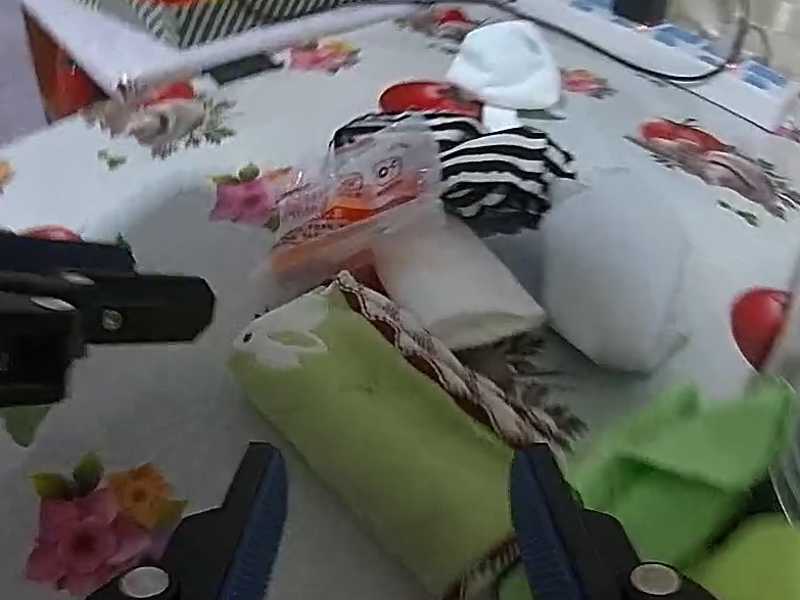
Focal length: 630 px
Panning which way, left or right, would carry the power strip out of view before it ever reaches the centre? left
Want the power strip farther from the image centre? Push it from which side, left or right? left
